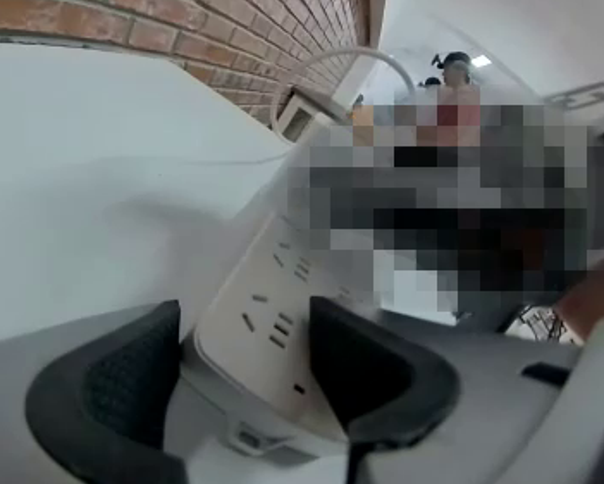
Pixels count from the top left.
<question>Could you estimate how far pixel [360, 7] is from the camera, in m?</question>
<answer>Looks like 1.180 m.</answer>
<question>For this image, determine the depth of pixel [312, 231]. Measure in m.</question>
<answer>The depth is 0.144 m.</answer>
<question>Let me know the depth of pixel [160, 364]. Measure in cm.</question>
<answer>Around 7.9 cm.</answer>
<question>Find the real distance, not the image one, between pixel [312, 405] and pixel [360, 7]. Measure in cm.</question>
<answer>That's roughly 183.8 cm.</answer>
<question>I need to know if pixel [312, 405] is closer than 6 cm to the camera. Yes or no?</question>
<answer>No</answer>
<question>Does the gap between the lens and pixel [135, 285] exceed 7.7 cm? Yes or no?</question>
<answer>Yes</answer>
